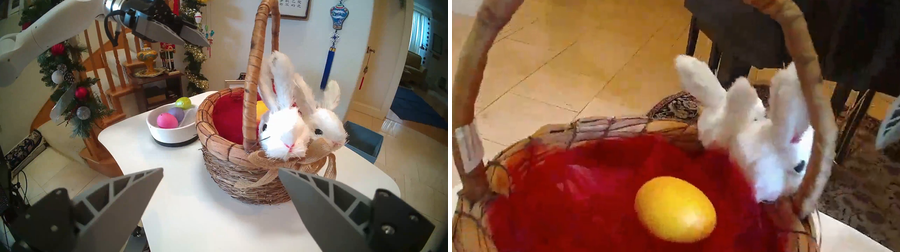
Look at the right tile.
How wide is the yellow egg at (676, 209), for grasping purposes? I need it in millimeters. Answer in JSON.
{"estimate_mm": 54}
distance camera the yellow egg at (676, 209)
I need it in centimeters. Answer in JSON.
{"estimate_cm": 26}
